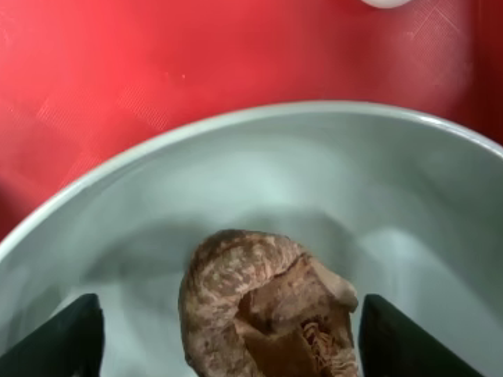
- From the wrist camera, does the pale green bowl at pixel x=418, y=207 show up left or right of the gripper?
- right
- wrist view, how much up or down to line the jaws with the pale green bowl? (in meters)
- up 0.014 m
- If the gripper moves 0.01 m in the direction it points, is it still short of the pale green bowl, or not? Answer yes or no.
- yes
